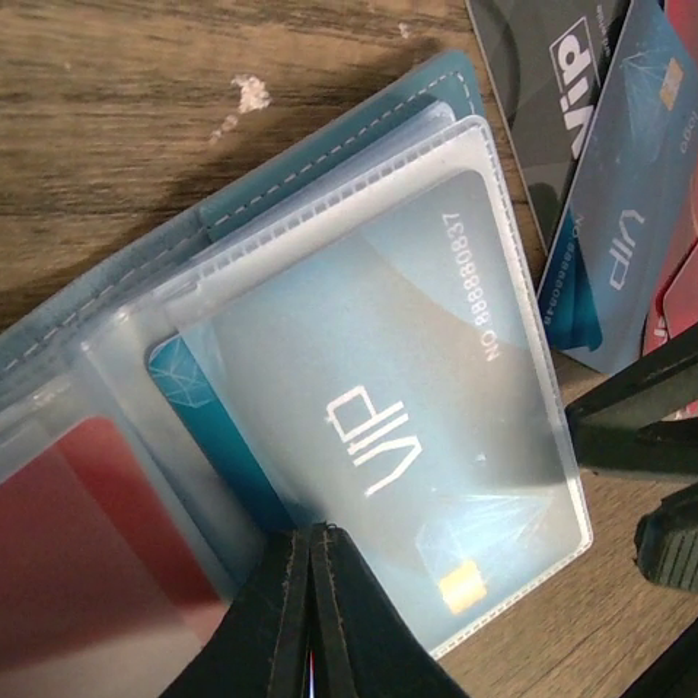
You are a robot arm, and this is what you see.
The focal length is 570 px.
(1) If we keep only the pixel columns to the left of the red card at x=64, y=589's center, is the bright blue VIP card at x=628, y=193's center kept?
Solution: No
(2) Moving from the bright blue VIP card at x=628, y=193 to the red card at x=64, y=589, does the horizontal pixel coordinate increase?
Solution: No
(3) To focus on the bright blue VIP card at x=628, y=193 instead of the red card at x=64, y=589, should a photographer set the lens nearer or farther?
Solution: Farther
